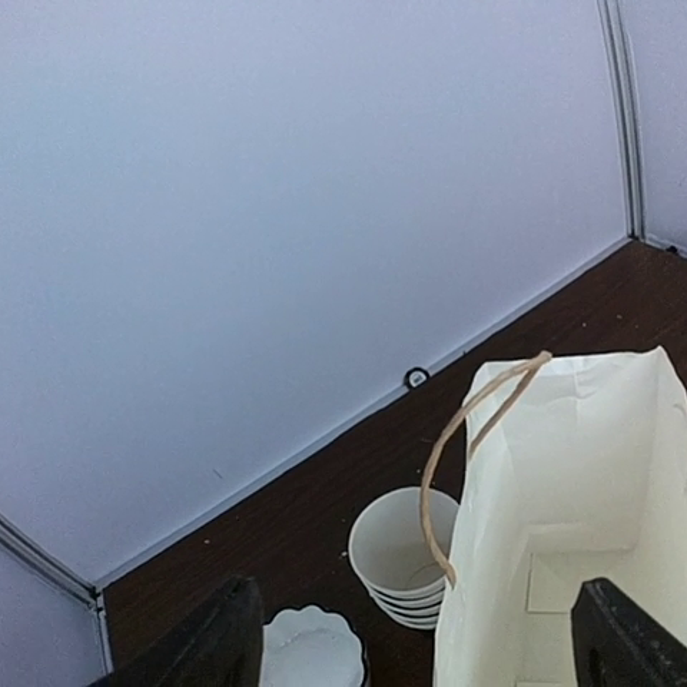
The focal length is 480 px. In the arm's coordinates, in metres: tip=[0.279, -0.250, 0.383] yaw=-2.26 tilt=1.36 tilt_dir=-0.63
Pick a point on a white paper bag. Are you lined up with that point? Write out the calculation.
White paper bag: pixel (583, 480)
Going straight down, the gripper lands: below the image
Error right in the image ≈ 0.072 m
Error up in the image ≈ 0.188 m
Image right, in the arm's axes = (cos(yaw), sin(yaw)) = (cos(-2.26), sin(-2.26)) = (-0.636, -0.772)
Image up, in the arm's axes = (-sin(yaw), cos(yaw)) = (0.772, -0.636)
Move = error right * image right + error up * image up = 0.072 * (-0.636, -0.772) + 0.188 * (0.772, -0.636) = (0.099, -0.175) m
Target = tip + move = (0.279, -0.250) + (0.099, -0.175) = (0.378, -0.425) m
Length of the move = sqrt(0.099^2 + (-0.175)^2) = 0.201 m
Lined up (within 0.02 m)? 0.201 >= 0.02, so no
